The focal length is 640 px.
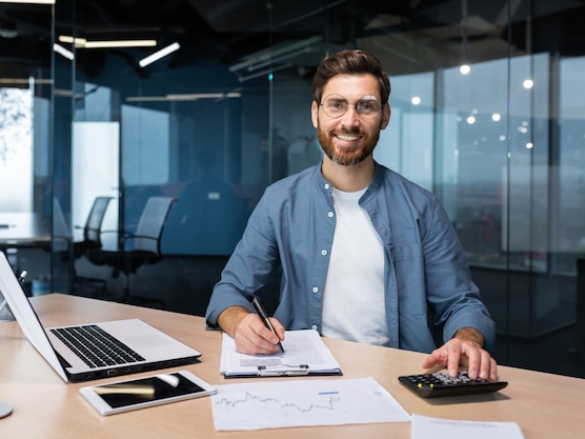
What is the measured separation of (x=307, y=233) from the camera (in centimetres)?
203

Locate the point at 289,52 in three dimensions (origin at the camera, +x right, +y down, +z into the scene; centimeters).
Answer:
(-2, -125, 481)

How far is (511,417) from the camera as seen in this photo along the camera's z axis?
1134mm

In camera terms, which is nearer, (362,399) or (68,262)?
(362,399)

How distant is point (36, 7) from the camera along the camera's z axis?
5.16 m

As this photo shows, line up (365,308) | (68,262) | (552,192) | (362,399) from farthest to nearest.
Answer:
(68,262) → (552,192) → (365,308) → (362,399)

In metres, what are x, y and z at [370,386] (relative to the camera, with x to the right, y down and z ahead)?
(0.15, 0.33, 1.27)

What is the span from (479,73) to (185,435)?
12.0 feet

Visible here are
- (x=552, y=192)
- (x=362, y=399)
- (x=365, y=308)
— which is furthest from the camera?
(x=552, y=192)

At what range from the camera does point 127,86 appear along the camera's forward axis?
16.9 feet

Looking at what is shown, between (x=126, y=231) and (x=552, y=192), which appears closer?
(x=552, y=192)

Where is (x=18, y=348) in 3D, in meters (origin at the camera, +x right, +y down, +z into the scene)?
(-0.66, 0.31, 1.55)

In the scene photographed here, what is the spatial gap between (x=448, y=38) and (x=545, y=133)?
890 millimetres

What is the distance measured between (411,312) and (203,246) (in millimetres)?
3445

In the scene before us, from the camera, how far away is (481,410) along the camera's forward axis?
46.1 inches

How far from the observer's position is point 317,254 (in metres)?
1.98

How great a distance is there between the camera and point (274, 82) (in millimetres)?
4858

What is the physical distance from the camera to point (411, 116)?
4.40 metres

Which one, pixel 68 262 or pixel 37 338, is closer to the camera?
pixel 37 338

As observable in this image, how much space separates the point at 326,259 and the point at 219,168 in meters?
3.29

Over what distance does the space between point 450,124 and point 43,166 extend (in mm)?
3269

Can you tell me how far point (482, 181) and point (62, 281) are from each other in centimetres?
322

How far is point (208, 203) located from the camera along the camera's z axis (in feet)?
17.0
